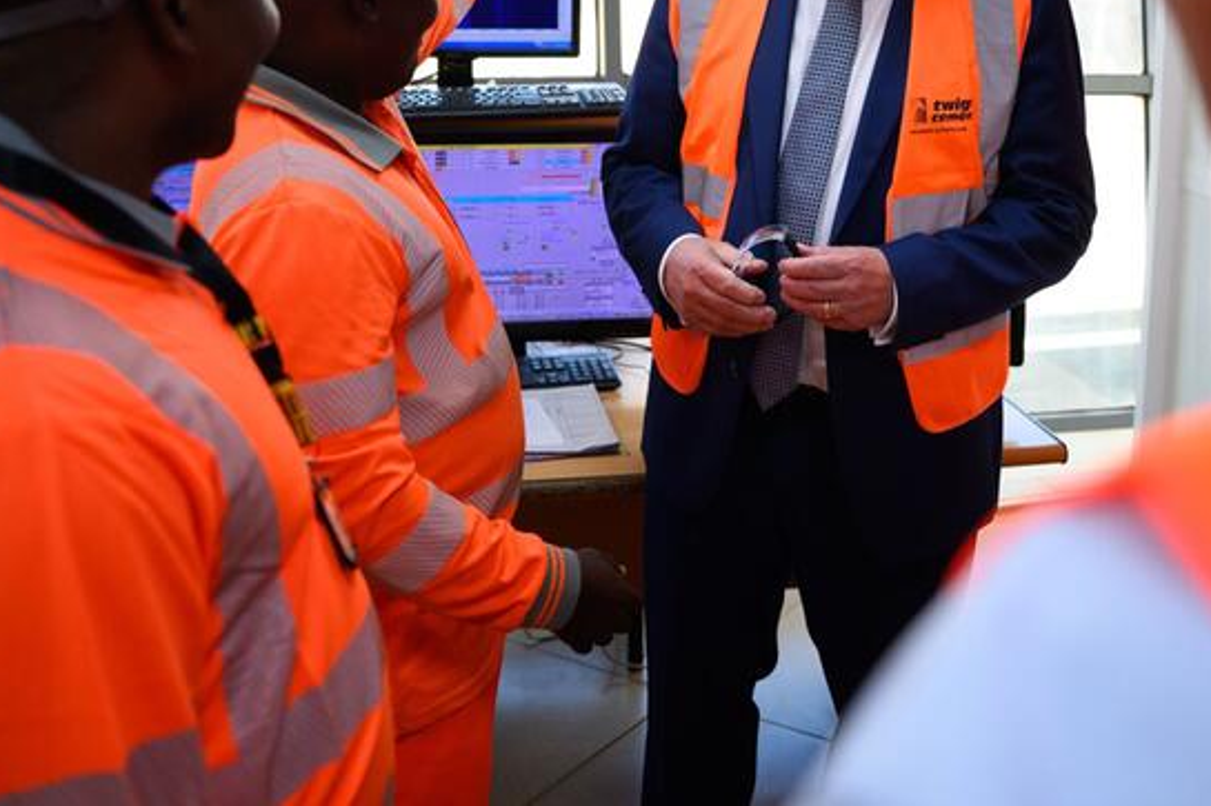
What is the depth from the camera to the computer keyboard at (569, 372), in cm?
276.8
